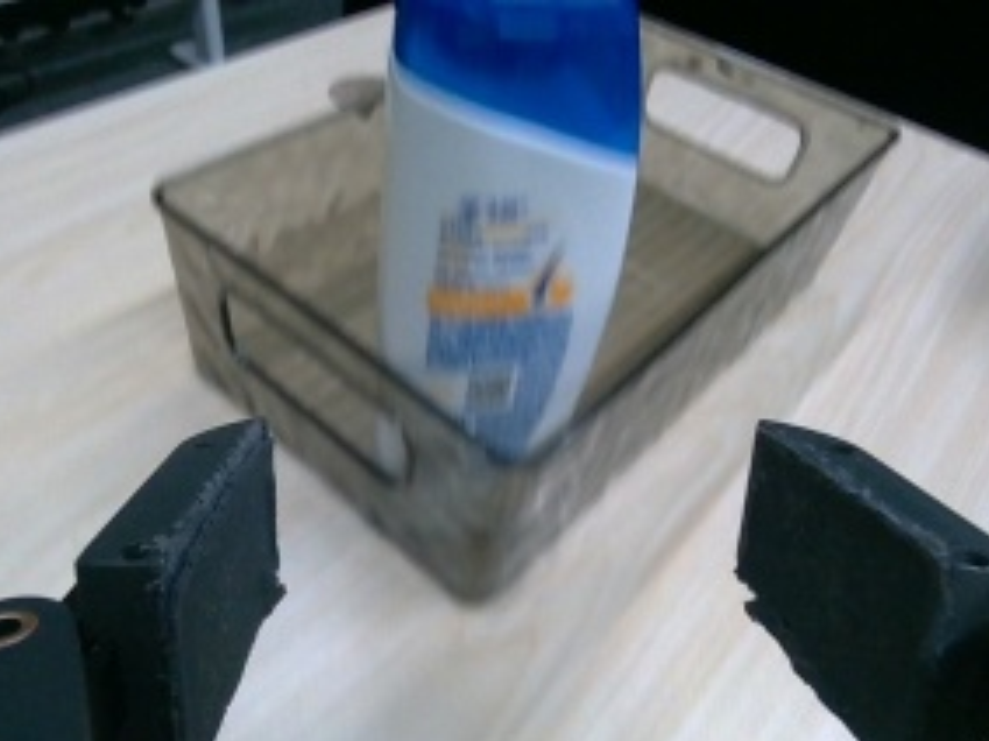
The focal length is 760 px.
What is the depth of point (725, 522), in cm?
26.8
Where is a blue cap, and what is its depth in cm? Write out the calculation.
Position in the image: (529, 57)
Endpoints: (421, 76), (637, 76)
Size in the image = 637 − 421 = 216 px
True size ≈ 4.2 cm
Depth = focal length × true size ÷ size in the image = 760 × 4.2 ÷ 216 = 14.8 cm
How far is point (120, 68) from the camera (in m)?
1.73
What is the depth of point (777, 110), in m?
0.34
